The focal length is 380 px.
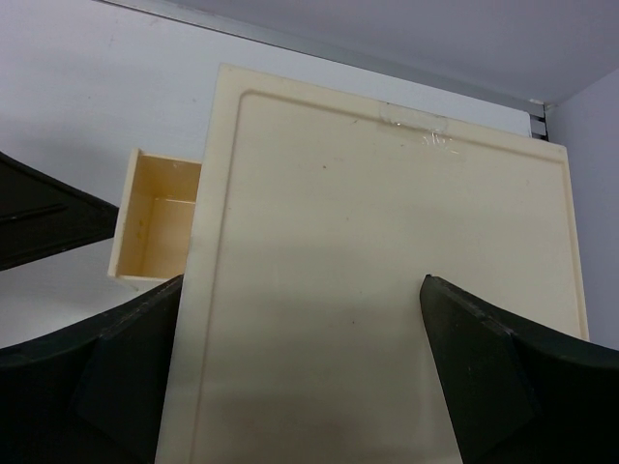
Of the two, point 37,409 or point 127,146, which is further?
point 127,146

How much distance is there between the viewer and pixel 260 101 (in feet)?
0.500

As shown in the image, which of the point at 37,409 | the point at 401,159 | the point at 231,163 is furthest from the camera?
the point at 401,159

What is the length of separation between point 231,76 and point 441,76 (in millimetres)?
436

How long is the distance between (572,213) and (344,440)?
0.497 feet

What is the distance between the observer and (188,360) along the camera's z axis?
0.120 metres

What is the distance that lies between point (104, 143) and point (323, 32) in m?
0.281

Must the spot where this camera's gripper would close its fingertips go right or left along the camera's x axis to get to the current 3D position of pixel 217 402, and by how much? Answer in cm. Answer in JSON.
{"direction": "left", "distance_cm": 2.8}

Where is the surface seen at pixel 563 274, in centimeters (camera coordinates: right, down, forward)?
(11.8, 2.0, 17.3)

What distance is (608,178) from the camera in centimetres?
46.6

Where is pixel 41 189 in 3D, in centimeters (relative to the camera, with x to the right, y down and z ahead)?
(-13.9, -2.1, 19.8)

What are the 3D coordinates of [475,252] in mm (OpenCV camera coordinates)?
(73, 10, 163)

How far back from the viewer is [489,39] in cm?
44.3

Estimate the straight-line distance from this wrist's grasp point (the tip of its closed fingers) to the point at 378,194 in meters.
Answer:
0.047

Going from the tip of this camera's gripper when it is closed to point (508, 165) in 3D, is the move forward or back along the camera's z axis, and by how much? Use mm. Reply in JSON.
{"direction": "forward", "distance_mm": 31}

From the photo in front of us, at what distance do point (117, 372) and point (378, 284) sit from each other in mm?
94

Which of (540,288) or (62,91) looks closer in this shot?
(540,288)

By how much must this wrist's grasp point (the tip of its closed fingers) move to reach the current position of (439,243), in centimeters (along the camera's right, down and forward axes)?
(5.6, -1.6, 1.0)

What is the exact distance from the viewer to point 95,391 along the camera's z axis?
8.1cm

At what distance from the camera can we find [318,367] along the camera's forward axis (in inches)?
5.23

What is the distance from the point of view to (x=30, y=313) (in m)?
0.312

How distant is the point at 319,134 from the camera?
15.6cm

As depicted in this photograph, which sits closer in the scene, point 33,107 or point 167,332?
point 167,332

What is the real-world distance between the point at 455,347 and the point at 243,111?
0.113 metres

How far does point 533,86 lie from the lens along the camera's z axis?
51.6cm

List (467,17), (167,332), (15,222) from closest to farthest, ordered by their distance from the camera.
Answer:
(167,332) → (15,222) → (467,17)

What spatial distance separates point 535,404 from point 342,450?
0.250 feet
